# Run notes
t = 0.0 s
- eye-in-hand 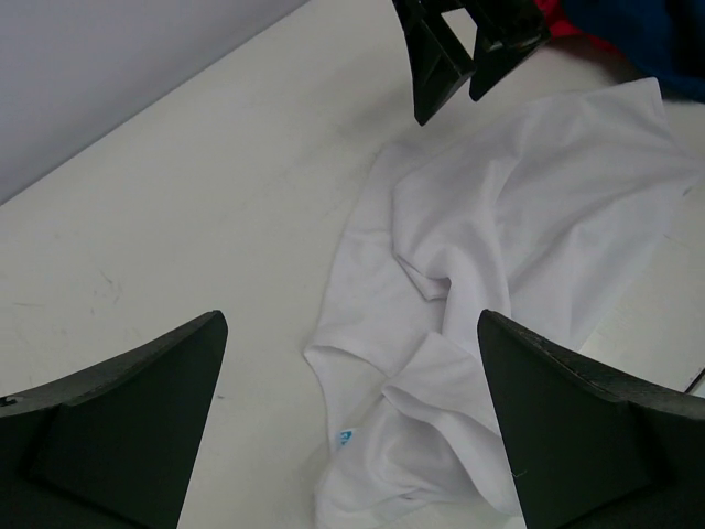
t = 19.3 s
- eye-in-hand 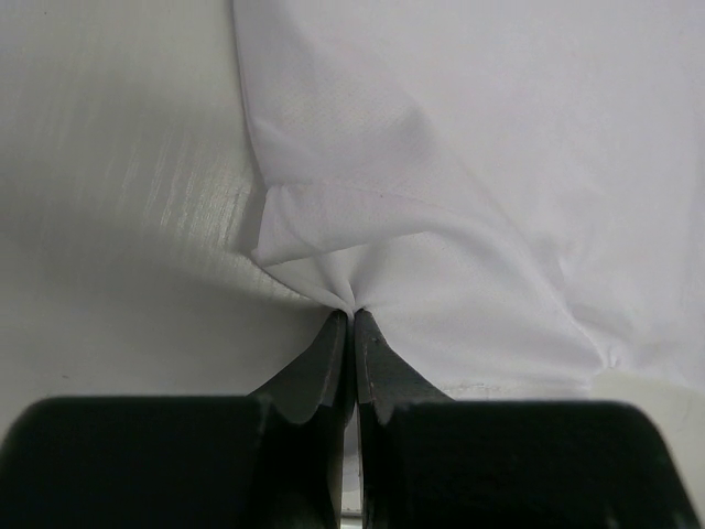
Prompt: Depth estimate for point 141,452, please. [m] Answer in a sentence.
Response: I'd say 0.031 metres.

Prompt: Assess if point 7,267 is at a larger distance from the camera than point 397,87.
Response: no

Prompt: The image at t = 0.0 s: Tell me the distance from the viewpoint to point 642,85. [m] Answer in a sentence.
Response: It's about 0.492 metres away.

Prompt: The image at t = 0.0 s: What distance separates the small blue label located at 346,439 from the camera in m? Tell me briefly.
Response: Depth: 0.373 metres.

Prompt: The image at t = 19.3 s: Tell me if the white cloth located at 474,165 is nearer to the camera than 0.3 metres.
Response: yes

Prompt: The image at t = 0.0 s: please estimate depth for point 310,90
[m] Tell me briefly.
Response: Approximately 0.596 metres.

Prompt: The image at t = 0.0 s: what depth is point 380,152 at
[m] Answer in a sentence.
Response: It's about 0.519 metres away.

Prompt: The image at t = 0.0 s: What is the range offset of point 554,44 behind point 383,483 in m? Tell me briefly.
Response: Around 0.209 metres deeper.

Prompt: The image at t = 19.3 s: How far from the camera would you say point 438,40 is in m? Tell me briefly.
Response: Maybe 0.153 metres.

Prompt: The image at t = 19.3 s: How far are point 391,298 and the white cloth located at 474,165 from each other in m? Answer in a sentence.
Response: That's roughly 0.061 metres.

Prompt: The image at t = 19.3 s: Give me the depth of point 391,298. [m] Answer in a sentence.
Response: It's 0.152 metres away.

